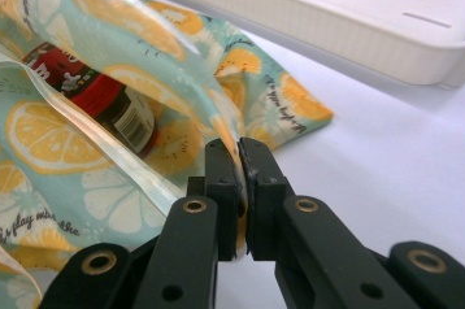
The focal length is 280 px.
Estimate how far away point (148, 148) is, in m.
0.18
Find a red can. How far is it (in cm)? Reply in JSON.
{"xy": [83, 78], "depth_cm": 14.8}
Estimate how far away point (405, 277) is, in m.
0.06
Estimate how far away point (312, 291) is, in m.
0.06
